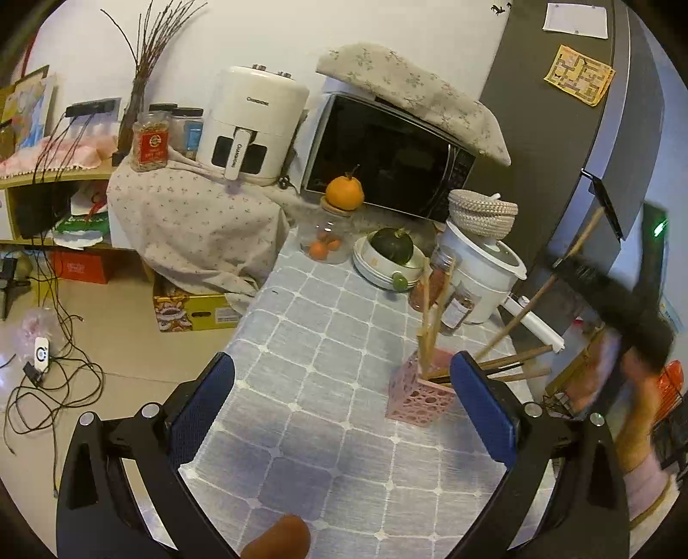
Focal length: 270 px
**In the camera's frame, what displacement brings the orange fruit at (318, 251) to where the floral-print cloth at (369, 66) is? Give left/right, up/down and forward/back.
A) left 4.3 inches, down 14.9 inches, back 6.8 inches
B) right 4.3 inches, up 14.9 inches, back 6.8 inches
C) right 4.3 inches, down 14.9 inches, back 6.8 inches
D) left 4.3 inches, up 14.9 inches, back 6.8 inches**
B

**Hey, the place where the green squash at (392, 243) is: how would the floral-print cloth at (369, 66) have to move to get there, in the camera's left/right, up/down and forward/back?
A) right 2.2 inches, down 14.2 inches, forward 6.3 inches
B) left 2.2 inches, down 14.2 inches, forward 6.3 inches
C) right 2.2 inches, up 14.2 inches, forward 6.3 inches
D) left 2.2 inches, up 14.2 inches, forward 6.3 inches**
A

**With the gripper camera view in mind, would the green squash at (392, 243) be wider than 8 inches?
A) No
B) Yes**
A

